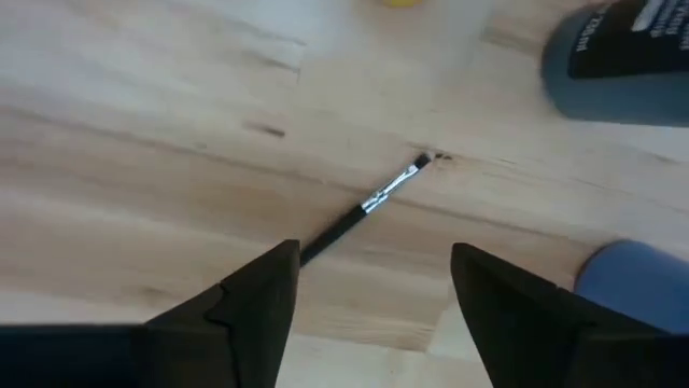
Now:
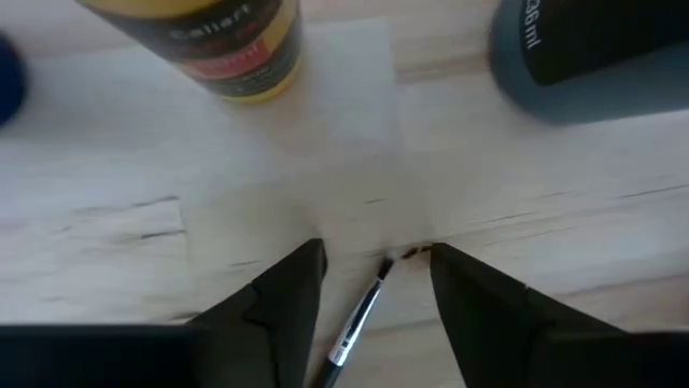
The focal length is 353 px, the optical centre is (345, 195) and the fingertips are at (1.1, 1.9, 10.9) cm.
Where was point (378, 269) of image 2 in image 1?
[415, 159]
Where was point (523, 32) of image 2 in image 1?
[578, 39]
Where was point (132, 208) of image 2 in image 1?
[271, 37]
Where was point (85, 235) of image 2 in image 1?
[230, 41]
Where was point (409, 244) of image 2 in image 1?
[440, 150]
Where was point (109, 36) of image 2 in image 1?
out of view
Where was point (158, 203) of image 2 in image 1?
[291, 42]
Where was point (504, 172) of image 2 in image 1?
[513, 130]
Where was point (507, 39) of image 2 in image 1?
[563, 41]
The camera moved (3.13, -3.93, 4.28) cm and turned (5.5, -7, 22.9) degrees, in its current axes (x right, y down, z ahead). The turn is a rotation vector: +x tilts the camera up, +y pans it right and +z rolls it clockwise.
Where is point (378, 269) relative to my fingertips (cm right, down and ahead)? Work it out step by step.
Match in image 1: (415, 159)
Lens distortion: small
With the camera's turn undone = (415, 159) rotated by (-5.5, 7, -22.9) degrees = (446, 158)
Parallax in y = 158 - 269 = -111 px
Pixels from centre = 158 - 195 = -37 px
Depth = (focal length * move down - pixels from centre * move ahead) / parallax = (353 * (-3.93) - (-37) * 4.28) / (-111) = (-1387.29 - (-158.36)) / (-111) = -1228.93 / (-111) = 11.1 cm
Right of the camera = (x - centre x) * depth / focal length = (378 - 345) * 11.1 / 353 = 1.0 cm
Down from the camera = (y - centre y) * depth / focal length = (269 - 195) * 11.1 / 353 = 2.3 cm
Offset = (right, down, depth) - fingertips = (1.0, 2.3, 11.1) - (1.1, 1.9, 10.9) = (-0.1, 0.4, 0.2) cm
Is that point where the fingertips would close? yes
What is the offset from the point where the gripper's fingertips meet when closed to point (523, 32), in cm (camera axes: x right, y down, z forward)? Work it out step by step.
Match in image 1: (578, 39)
Lens distortion: small
With the camera's turn undone = (578, 39) rotated by (-5.5, 7, -22.9) degrees = (552, -21)
Parallax in y = -21 - 32 = -53 px
Pixels from centre = -21 - 195 = -216 px
Depth = (focal length * move down - pixels from centre * move ahead) / parallax = (353 * (-3.93) - (-216) * 4.28) / (-53) = (-1387.29 - (-924.48)) / (-53) = -462.81 / (-53) = 8.7 cm
Right of the camera = (x - centre x) * depth / focal length = (523 - 345) * 8.7 / 353 = 4.4 cm
Down from the camera = (y - centre y) * depth / focal length = (32 - 195) * 8.7 / 353 = -4.0 cm
Offset = (right, down, depth) - fingertips = (4.4, -4.0, 8.7) - (1.1, 1.9, 10.9) = (3.3, -5.9, -2.2) cm
Is that point where the fingertips would close? no
